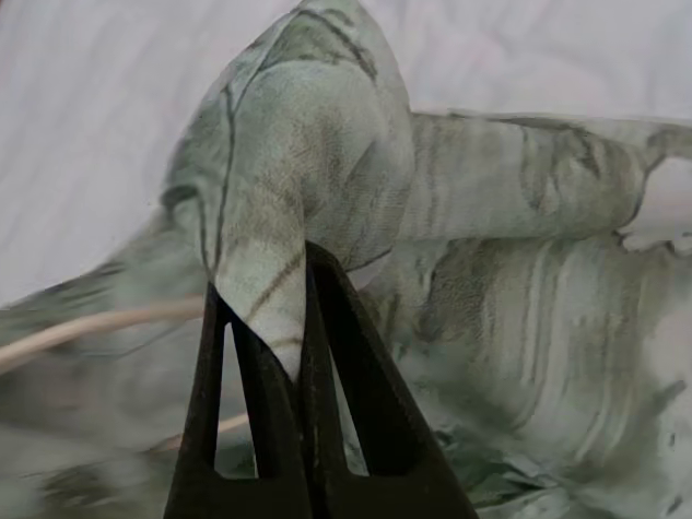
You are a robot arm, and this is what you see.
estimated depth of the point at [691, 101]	36 centimetres
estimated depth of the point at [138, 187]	58 centimetres
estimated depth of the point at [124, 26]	63 centimetres
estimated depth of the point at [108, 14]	64 centimetres
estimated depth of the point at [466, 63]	43 centimetres
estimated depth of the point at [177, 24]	60 centimetres
